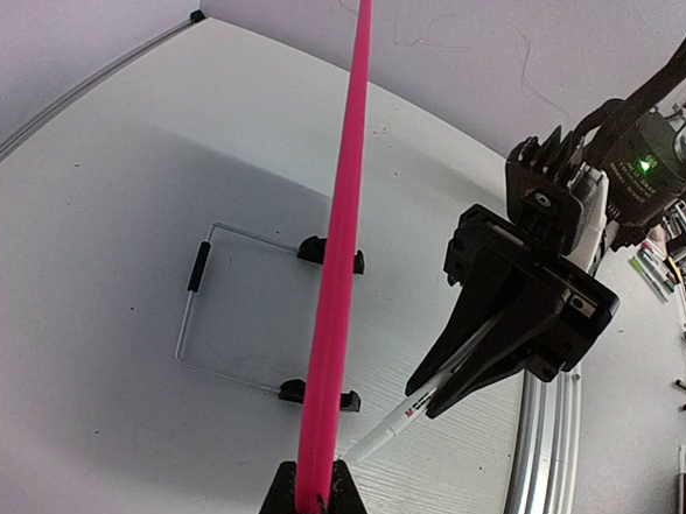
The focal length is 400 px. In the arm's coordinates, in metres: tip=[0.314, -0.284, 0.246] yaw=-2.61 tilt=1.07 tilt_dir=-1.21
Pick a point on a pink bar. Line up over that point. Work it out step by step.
Pink bar: pixel (320, 422)
Where the gripper would land: (235, 496)
Error right in the image ≈ -0.009 m (measured parallel to the ground, though from here the point appears right of the landing spot)
Error up in the image ≈ 0.006 m
Image right, in the arm's axes = (cos(yaw), sin(yaw)) = (cos(-2.61), sin(-2.61)) = (-0.862, -0.507)
Image up, in the arm's axes = (-sin(yaw), cos(yaw)) = (0.507, -0.862)
Move = error right * image right + error up * image up = -0.009 * (-0.862, -0.507) + 0.006 * (0.507, -0.862) = (0.011, -0.001) m
Target = tip + move = (0.314, -0.284) + (0.011, -0.001) = (0.325, -0.285) m
Length of the move = sqrt(0.011^2 + (-0.001)^2) = 0.011 m
Already lined up (within 0.02 m)? 0.011 < 0.02, so yes
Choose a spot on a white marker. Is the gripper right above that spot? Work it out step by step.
White marker: pixel (413, 407)
Where the gripper would land: (235, 496)
Error right in the image ≈ 0.060 m
Error up in the image ≈ 0.034 m
Image right, in the arm's axes = (cos(yaw), sin(yaw)) = (cos(-2.61), sin(-2.61)) = (-0.862, -0.507)
Image up, in the arm's axes = (-sin(yaw), cos(yaw)) = (0.507, -0.862)
Move = error right * image right + error up * image up = 0.060 * (-0.862, -0.507) + 0.034 * (0.507, -0.862) = (-0.034, -0.060) m
Target = tip + move = (0.314, -0.284) + (-0.034, -0.060) = (0.280, -0.344) m
Length of the move = sqrt((-0.034)^2 + (-0.060)^2) = 0.069 m
Lined up (within 0.02 m)? 0.069 >= 0.02, so no
